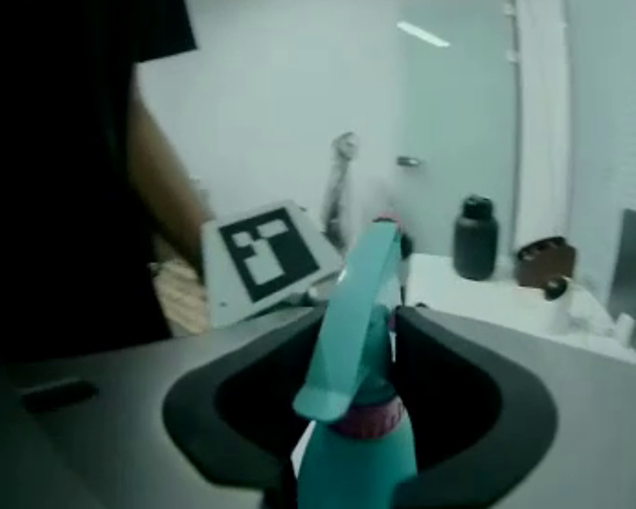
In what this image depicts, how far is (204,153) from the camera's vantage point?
9.389 ft

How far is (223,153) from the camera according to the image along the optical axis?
273.1cm

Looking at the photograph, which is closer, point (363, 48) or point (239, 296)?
point (239, 296)

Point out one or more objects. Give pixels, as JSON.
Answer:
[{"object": "pink collar", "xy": [366, 416]}]

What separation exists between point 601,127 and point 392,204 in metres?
1.702

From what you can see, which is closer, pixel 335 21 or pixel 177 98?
pixel 335 21

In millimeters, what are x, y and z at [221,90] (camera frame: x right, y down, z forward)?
(-1065, -1626, 2489)

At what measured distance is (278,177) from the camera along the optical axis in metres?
2.507

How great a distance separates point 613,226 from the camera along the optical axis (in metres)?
0.460

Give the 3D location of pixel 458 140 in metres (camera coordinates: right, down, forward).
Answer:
(1.021, -0.793, 1.709)

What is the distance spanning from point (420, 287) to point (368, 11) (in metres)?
2.195

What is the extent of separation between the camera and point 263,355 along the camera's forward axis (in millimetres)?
79

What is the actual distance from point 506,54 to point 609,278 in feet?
5.804

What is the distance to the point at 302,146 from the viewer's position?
7.528 feet

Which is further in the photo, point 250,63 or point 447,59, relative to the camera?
point 250,63

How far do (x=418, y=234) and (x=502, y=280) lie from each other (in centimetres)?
149.3

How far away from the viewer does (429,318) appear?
0.096 metres

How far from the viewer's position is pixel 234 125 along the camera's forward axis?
2.550m
